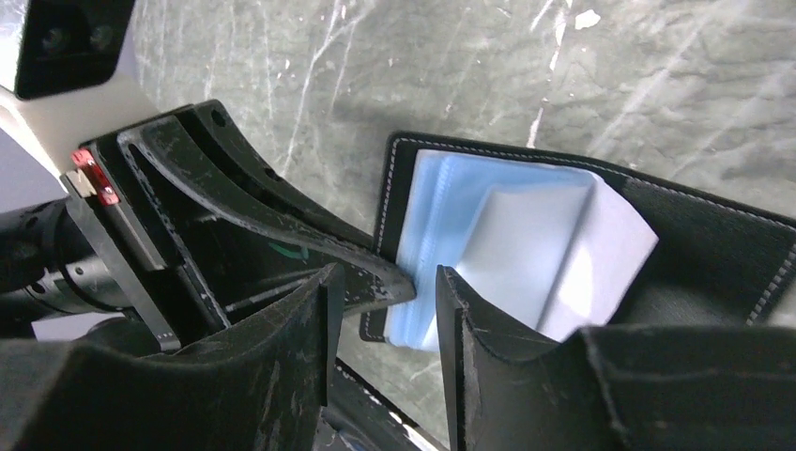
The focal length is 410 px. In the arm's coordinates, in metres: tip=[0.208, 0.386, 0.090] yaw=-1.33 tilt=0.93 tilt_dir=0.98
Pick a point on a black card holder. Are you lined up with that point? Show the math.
Black card holder: pixel (714, 277)
Going straight down, the gripper lands at: (442, 254)
Offset right in the image ≈ 0.089 m
Offset up in the image ≈ 0.000 m
Image right, in the arm's axes = (cos(yaw), sin(yaw)) = (cos(-1.33), sin(-1.33)) = (0.238, -0.971)
Image up, in the arm's axes = (-sin(yaw), cos(yaw)) = (0.971, 0.238)
Move = offset right × image right + offset up × image up = 0.089 × (0.238, -0.971) + 0.000 × (0.971, 0.238) = (0.021, -0.086) m
New position = tip + move = (0.208, 0.386) + (0.021, -0.086) = (0.229, 0.300) m
Length of the move = √(0.021² + (-0.086)²) = 0.089 m
Lined up (within 0.02 m)? 0.089 ≥ 0.02, so no
